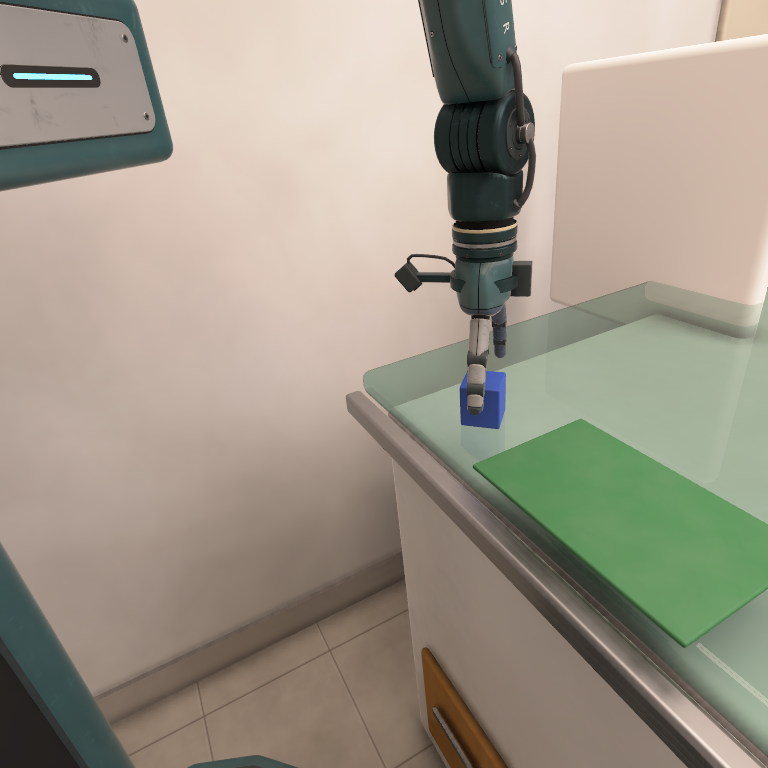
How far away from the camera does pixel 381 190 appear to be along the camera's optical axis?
97.1 centimetres

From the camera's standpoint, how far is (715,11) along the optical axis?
1.175 meters

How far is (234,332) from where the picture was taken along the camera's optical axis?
945mm

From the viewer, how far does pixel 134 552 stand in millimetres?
1022

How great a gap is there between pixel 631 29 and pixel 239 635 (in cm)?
159.0

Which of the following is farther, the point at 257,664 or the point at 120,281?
the point at 257,664

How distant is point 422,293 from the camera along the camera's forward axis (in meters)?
1.101

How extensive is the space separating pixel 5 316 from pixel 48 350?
7.4cm

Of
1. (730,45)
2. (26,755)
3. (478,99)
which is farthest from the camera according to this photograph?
(730,45)

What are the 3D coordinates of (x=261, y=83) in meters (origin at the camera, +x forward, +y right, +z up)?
(0.813, -0.192, 0.470)

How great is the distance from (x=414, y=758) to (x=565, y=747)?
2.029 ft

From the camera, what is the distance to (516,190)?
0.445 m

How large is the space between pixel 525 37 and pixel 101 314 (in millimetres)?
919

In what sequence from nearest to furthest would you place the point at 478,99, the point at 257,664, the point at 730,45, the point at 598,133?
the point at 478,99, the point at 730,45, the point at 598,133, the point at 257,664

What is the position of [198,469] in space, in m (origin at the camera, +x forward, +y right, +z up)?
(1.017, -0.363, -0.167)

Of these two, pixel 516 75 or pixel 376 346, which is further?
pixel 376 346

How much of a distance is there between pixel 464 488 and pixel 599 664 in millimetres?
194

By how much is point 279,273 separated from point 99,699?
977 mm

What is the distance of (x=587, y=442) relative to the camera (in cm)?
50.7

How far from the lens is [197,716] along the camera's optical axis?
3.742 feet

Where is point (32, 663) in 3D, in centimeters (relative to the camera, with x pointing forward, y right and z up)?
(45.0, -30.5, -24.2)

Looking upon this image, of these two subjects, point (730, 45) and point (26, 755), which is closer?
point (26, 755)

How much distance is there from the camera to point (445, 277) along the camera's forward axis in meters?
0.510
